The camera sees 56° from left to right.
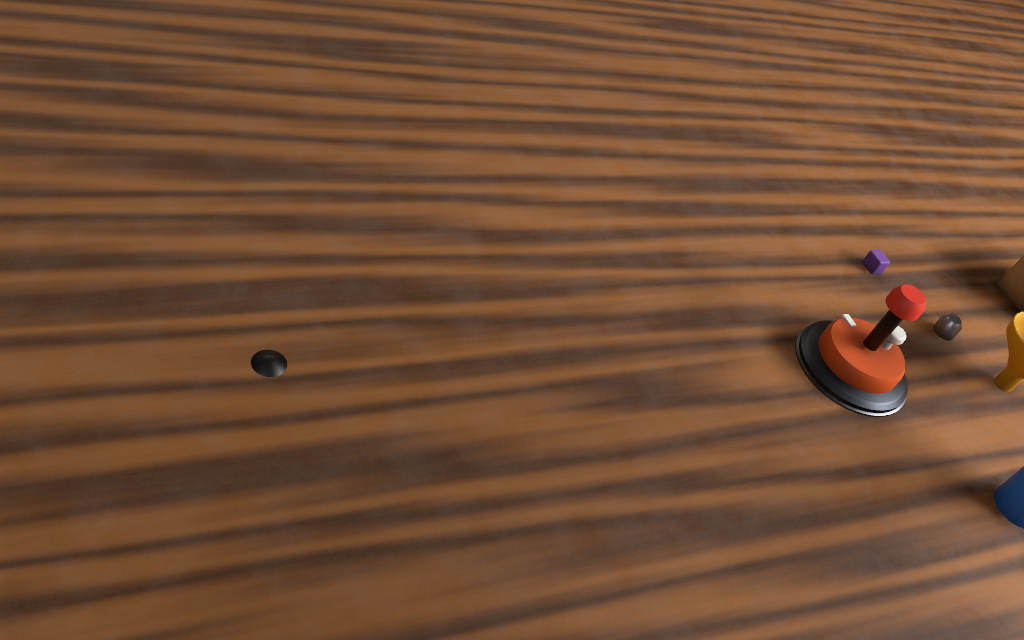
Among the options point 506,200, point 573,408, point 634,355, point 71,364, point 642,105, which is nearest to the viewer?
point 71,364

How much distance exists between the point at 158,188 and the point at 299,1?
49.3 cm

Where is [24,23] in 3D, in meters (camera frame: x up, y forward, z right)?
(0.378, 1.220, -0.621)

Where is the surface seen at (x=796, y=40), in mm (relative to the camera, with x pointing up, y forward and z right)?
(550, 1888, 560)

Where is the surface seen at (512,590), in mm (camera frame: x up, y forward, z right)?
(-248, 878, 0)

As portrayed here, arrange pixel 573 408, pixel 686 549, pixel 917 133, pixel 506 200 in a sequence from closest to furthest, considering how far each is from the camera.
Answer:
pixel 686 549 → pixel 573 408 → pixel 506 200 → pixel 917 133

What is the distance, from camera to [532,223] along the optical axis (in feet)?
4.103

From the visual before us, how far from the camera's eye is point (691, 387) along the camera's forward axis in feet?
3.707

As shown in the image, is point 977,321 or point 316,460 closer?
point 316,460

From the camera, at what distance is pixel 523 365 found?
42.27 inches

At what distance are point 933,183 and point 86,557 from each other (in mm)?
1448

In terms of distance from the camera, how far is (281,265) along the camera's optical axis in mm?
1068

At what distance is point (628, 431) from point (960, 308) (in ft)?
2.163

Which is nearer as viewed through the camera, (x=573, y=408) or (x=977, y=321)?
(x=573, y=408)

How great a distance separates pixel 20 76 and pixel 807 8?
153.1cm

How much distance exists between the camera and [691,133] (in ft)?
5.006

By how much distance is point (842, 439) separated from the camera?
114.6cm

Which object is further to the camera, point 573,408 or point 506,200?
point 506,200

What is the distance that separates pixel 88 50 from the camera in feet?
4.008

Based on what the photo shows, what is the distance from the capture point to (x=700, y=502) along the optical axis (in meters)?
1.015

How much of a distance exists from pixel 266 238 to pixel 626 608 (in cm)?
56.3

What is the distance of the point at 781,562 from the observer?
0.992 meters

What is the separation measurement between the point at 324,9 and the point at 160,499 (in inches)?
34.65
